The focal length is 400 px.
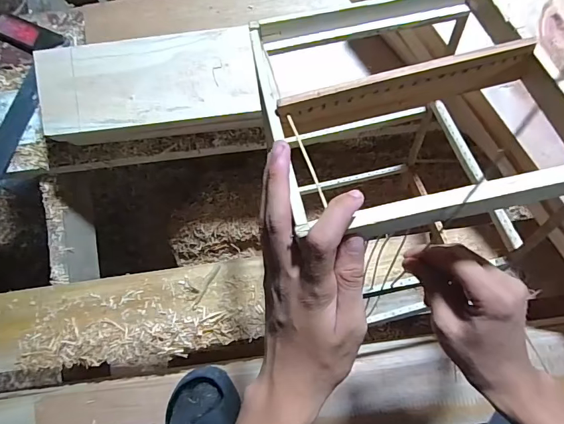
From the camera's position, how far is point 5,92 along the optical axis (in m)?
0.64

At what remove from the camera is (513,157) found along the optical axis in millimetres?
457

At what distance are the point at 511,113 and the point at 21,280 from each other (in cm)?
131.1

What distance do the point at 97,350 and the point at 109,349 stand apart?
0.02m

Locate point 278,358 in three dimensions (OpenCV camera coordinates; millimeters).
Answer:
(-3, 103, 281)

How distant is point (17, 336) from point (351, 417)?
0.49 metres

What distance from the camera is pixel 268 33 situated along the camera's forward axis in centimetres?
36.5

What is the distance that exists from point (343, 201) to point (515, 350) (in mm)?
189

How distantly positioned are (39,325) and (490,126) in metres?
0.66

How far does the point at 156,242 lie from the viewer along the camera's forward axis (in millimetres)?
1143

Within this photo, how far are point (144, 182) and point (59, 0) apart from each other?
46.1 cm

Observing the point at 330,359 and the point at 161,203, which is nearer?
the point at 330,359

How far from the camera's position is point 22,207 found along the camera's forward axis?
1.22 metres

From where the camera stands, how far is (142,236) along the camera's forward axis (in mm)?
1128

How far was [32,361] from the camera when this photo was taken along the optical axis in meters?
0.57

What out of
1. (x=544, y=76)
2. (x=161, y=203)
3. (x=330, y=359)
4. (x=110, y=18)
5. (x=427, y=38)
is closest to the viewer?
(x=330, y=359)

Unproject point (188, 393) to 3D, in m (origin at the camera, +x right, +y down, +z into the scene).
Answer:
(-0.124, 0.240, 0.530)

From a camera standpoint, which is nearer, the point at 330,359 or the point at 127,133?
the point at 330,359

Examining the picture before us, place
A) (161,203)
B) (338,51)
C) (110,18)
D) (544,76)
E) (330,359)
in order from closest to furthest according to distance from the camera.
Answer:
(330,359) → (544,76) → (338,51) → (110,18) → (161,203)

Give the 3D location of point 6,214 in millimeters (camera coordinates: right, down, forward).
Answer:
(-843, 9, 1224)

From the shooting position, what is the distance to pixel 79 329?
57.1cm

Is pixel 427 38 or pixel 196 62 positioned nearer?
pixel 427 38

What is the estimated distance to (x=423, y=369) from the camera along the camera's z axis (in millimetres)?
559
